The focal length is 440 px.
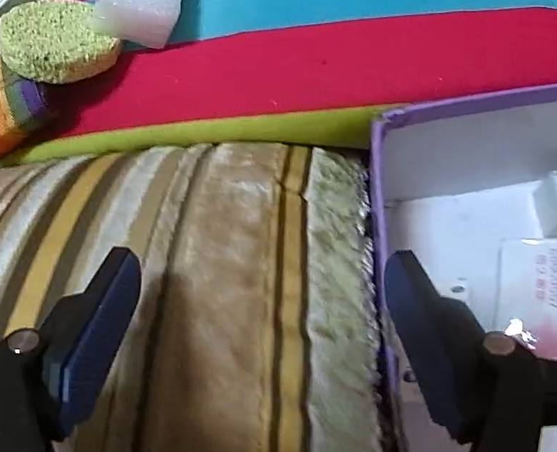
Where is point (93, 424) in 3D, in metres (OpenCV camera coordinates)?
(-0.050, 0.058, 0.108)

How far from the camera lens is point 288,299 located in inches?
5.70

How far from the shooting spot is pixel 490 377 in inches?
2.88

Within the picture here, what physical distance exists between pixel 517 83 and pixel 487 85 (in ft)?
0.057

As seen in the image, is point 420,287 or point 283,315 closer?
point 420,287

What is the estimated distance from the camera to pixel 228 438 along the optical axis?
110 millimetres

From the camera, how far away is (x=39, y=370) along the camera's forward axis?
7.4 centimetres

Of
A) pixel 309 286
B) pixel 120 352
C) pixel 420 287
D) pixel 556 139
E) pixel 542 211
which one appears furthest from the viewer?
pixel 542 211

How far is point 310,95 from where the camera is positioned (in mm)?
204

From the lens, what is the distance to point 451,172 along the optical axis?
0.822ft

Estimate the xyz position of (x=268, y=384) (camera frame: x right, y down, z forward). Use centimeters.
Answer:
(-0.3, 4.7, 12.3)

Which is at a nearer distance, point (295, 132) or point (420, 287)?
point (420, 287)

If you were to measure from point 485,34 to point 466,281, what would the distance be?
5.90 inches

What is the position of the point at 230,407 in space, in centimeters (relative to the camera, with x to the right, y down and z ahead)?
(-1.3, 5.1, 11.5)

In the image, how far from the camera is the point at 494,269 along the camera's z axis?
262mm

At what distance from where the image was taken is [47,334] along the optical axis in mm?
81

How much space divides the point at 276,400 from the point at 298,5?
209 millimetres

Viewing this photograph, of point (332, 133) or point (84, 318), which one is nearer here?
point (84, 318)

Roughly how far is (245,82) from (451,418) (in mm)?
186

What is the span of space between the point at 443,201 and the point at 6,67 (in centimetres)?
28.9

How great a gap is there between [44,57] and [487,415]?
0.236m

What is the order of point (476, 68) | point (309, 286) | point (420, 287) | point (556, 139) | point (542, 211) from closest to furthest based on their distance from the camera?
point (420, 287)
point (309, 286)
point (476, 68)
point (556, 139)
point (542, 211)

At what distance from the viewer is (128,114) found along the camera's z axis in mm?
219
